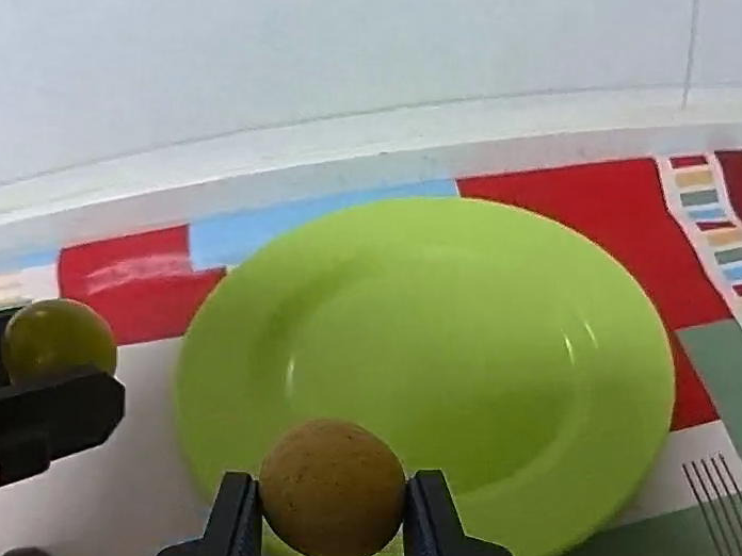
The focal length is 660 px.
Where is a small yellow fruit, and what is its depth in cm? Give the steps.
Position in the image: (331, 483)
Endpoints: (260, 483), (403, 499)
Span in pixels = sqrt((403 - 260)**2 + (499 - 483)**2) = 144 px
True span ~ 2.5 cm
Depth = focal length * true span / span in pixels = 660 * 2.5 / 144 = 11.5 cm
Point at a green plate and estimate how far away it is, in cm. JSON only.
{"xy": [484, 338], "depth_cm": 29.9}
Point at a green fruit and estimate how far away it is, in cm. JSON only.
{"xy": [58, 333], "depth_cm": 14.4}
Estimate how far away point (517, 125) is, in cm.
35.8
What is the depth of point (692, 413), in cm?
25.7
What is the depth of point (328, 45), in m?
0.330
